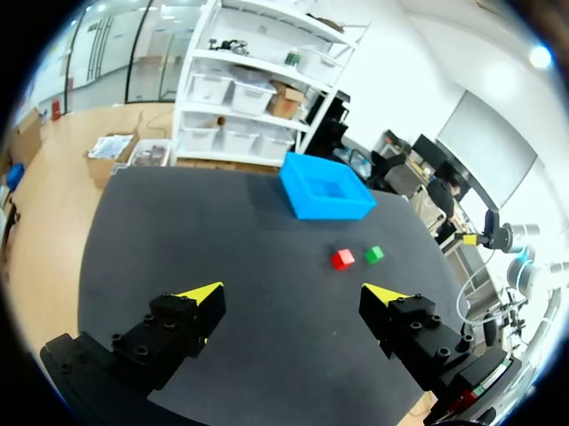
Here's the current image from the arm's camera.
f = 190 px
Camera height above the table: 264 mm
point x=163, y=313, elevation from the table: 172 mm
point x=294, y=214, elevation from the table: 0 mm
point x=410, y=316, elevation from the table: 225 mm
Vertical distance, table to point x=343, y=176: 38 mm
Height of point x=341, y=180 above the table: 22 mm
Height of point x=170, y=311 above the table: 175 mm
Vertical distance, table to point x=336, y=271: 0 mm
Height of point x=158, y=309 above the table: 172 mm
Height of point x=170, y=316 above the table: 173 mm
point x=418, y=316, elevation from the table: 227 mm
